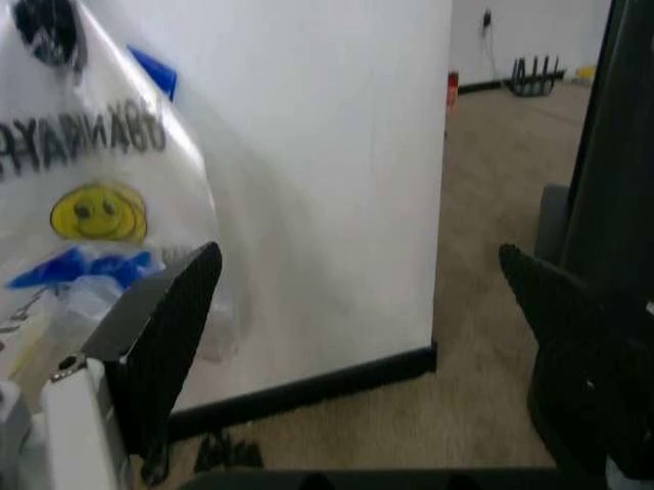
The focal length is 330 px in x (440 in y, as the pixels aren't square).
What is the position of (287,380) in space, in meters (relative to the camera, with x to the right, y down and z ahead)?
(-0.071, 0.190, 0.638)

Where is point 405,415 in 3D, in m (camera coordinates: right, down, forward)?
(0.155, 0.241, 0.636)

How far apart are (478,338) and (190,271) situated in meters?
0.790

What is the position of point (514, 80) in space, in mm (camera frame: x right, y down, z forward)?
(1428, -952, 2466)

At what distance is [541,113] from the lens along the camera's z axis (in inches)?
84.47

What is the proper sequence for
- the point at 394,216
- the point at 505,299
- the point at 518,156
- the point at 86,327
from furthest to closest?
the point at 518,156 → the point at 505,299 → the point at 394,216 → the point at 86,327

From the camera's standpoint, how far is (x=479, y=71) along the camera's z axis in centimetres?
241.2

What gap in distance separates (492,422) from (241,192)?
541mm

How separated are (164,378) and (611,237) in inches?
21.52

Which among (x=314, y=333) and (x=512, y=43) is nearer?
(x=314, y=333)

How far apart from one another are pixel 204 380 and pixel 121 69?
40.4 centimetres

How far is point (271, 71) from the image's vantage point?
45.3 centimetres

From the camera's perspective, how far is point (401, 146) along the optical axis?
0.526 m

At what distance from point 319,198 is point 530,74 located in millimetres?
2677

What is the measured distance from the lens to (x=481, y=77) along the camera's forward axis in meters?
2.426

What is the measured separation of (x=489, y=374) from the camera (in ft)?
2.253

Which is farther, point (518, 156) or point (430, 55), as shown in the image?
point (518, 156)

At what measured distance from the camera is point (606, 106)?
42.2 centimetres

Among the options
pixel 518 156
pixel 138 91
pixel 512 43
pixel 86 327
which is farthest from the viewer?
pixel 512 43

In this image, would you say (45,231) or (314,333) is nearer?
(45,231)

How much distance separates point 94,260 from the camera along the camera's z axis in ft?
1.491

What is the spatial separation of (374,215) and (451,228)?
2.293 ft

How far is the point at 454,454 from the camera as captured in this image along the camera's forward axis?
0.573 metres
